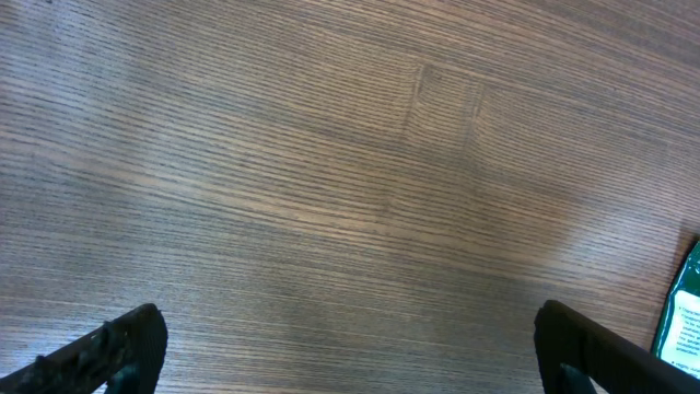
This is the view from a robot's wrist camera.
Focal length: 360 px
Which horizontal and vertical shift centers the end effector on the packet seen at 676,340, in cm?
right 21.5 cm, then down 11.5 cm
